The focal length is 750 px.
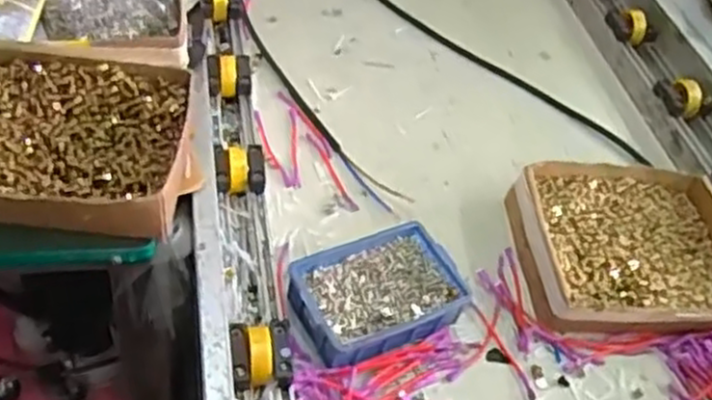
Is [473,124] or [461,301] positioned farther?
[473,124]

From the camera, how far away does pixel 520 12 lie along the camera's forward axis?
1057 mm

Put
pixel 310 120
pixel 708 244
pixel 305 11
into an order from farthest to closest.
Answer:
1. pixel 305 11
2. pixel 310 120
3. pixel 708 244

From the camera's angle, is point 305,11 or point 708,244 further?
point 305,11

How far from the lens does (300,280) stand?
2.177 feet

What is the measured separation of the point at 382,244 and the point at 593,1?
0.61m

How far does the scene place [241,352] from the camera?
60.3 centimetres

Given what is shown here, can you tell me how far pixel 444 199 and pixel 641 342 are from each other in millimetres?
240

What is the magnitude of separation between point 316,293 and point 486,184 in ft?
0.90

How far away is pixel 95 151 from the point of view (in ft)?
2.12

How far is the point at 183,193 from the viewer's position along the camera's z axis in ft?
2.20

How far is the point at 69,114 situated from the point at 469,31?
0.60 metres

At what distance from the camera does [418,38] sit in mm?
1033

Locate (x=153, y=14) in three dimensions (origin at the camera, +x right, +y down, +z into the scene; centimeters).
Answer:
(-21.0, -19.2, 76.2)

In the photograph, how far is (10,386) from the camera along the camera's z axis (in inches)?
35.84

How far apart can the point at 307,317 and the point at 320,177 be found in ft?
0.67

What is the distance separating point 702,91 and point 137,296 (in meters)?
0.70

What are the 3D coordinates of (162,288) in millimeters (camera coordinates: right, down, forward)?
(-170, 78, 652)

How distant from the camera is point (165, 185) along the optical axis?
60.6 cm

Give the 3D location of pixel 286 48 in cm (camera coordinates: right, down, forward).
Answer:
(-9.2, -20.0, 97.8)

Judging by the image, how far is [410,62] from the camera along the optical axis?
1.00 meters

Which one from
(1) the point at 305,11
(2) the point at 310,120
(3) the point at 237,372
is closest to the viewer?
(3) the point at 237,372

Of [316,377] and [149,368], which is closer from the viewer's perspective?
[316,377]
